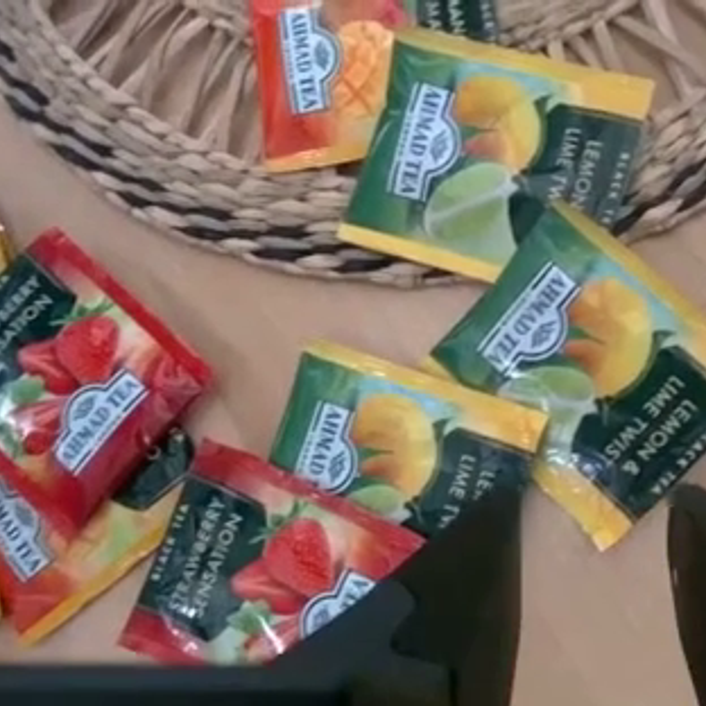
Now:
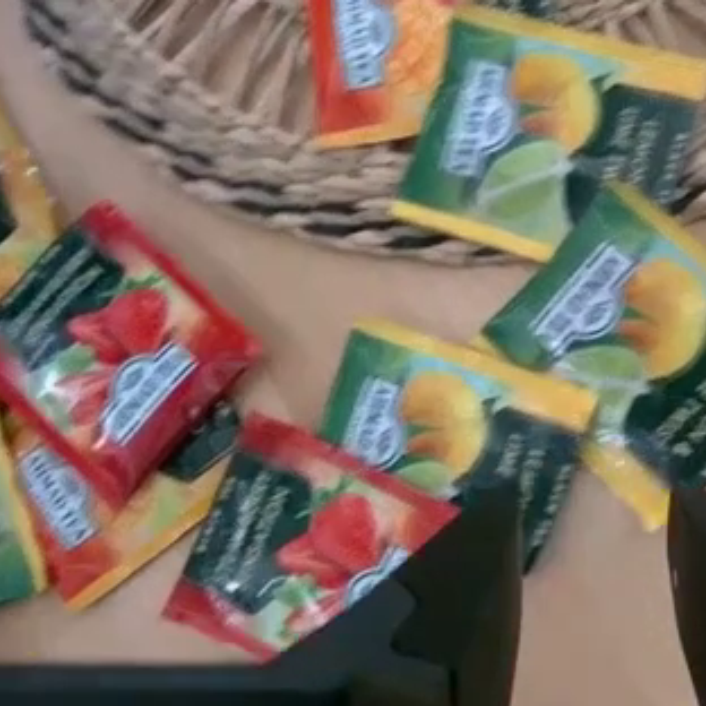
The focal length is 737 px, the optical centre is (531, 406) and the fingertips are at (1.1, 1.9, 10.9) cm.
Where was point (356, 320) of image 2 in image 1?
[306, 344]
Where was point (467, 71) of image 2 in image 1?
[411, 94]
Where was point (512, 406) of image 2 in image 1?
[463, 427]
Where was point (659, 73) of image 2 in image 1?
[602, 93]
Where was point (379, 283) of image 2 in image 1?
[328, 308]
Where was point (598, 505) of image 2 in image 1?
[549, 524]
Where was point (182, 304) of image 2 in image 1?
[132, 332]
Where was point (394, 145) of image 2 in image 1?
[341, 169]
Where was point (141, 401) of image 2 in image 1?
[93, 430]
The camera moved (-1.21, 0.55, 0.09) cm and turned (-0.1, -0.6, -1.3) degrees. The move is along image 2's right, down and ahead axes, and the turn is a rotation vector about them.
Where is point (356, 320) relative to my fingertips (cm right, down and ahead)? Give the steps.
Match in image 1: (306, 344)
Lens distortion: small
Corrected for the turn = (306, 344) rotated by (0.1, 0.6, 1.3) degrees = (316, 338)
Shift in x = 316 - 356 = -40 px
Pixels from centre = 316 - 531 = -215 px
Depth = (focal length * move right - pixels from centre * move ahead) / shift = (737 * (-1.21) - (-215) * 0.09) / (-40) = (-891.77 - (-19.35)) / (-40) = -872.42 / (-40) = 21.8 cm
Right of the camera = (x - centre x) * depth / focal length = (356 - 531) * 21.8 / 737 = -5.2 cm
Down from the camera = (y - centre y) * depth / focal length = (320 - 406) * 21.8 / 737 = -2.5 cm
From the fingertips = (right, down, depth) - fingertips = (-5.2, -2.5, 21.8) - (1.1, 1.9, 10.9) = (-6.3, -4.4, 10.9) cm
Between the fingers? no
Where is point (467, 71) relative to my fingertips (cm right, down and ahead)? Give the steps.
Match in image 1: (411, 94)
Lens distortion: small
Corrected for the turn = (411, 94) rotated by (0.1, 0.6, 1.3) degrees = (426, 90)
Shift in x = 426 - 467 = -41 px
Pixels from centre = 426 - 531 = -105 px
Depth = (focal length * move right - pixels from centre * move ahead) / shift = (737 * (-1.21) - (-105) * 0.09) / (-41) = (-891.77 - (-9.45)) / (-41) = -882.32 / (-41) = 21.5 cm
Right of the camera = (x - centre x) * depth / focal length = (467 - 531) * 21.5 / 737 = -1.9 cm
Down from the camera = (y - centre y) * depth / focal length = (71 - 406) * 21.5 / 737 = -9.8 cm
From the fingertips = (right, down, depth) - fingertips = (-1.9, -9.8, 21.5) - (1.1, 1.9, 10.9) = (-3.0, -11.7, 10.6) cm
Between the fingers? no
